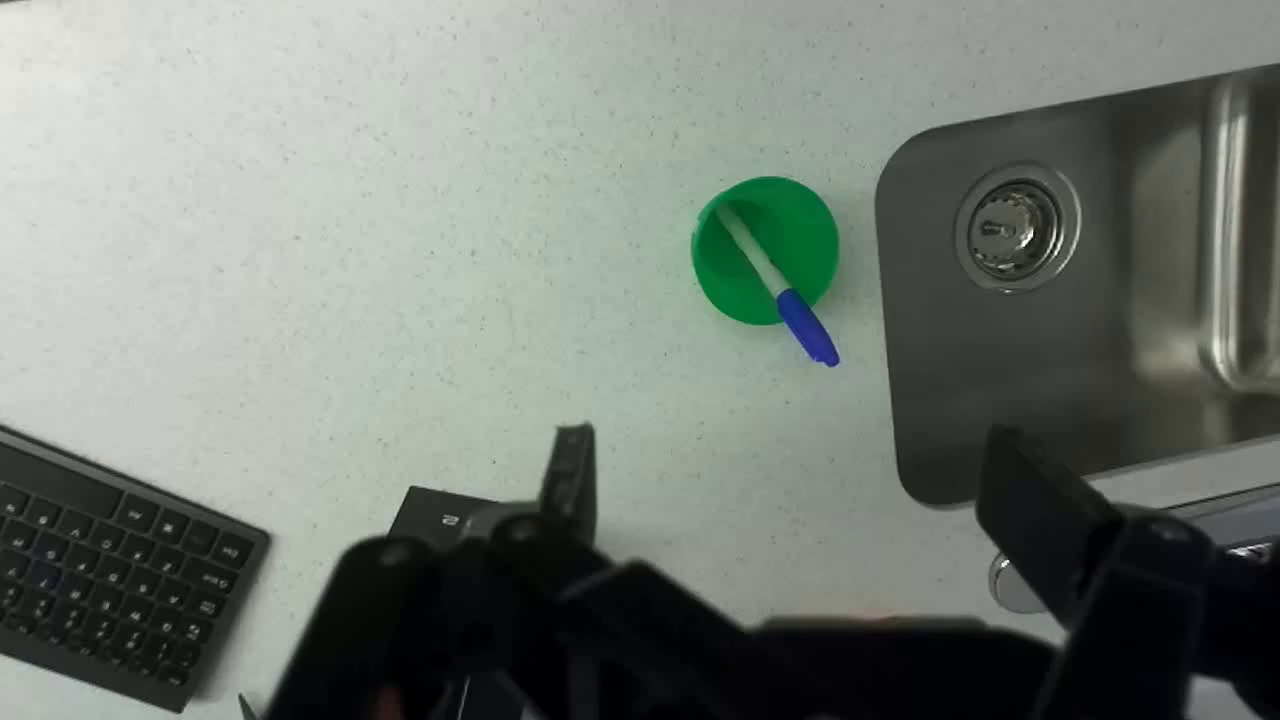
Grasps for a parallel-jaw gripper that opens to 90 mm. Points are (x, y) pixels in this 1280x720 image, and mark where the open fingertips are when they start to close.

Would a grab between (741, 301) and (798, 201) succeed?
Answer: No

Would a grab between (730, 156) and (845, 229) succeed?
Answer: Yes

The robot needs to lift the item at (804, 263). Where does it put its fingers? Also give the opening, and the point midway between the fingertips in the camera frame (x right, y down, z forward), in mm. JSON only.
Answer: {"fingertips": [[728, 322], [811, 179]], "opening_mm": 90, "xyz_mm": [71, -62, 409]}

